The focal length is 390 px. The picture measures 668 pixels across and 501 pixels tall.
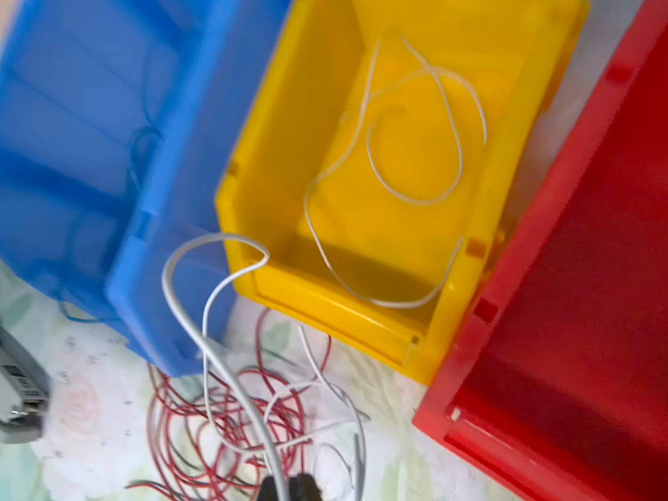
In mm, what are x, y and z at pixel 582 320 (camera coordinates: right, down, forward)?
(118, 32, 211)

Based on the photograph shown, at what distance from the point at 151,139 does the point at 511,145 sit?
257mm

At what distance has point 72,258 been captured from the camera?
26.7 cm

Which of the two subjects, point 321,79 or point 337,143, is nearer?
point 321,79

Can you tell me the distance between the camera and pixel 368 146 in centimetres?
25.4

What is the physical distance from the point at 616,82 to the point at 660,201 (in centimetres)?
8.7

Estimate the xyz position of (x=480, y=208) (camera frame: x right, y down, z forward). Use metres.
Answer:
(0.053, -0.014, 0.159)

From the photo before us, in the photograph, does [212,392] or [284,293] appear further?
[212,392]

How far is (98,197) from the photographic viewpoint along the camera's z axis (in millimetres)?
277

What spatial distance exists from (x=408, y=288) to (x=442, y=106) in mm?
102

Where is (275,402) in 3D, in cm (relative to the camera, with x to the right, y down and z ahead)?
(-3.7, 8.8, 23.8)

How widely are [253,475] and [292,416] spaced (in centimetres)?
4.2

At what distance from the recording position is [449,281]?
0.514 feet

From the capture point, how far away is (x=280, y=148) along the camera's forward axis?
0.209 m

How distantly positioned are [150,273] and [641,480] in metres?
0.233

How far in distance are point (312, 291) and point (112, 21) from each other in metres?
0.218

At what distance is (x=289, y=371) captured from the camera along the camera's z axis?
242 millimetres

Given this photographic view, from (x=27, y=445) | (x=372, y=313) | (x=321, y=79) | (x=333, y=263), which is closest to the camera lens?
(x=372, y=313)

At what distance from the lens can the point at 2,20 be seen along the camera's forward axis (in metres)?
0.350

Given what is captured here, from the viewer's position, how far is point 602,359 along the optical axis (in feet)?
0.677

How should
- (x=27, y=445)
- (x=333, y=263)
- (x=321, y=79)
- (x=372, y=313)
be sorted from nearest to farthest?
(x=372, y=313) → (x=321, y=79) → (x=333, y=263) → (x=27, y=445)

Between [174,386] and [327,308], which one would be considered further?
[174,386]

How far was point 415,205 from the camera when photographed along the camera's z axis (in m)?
0.242
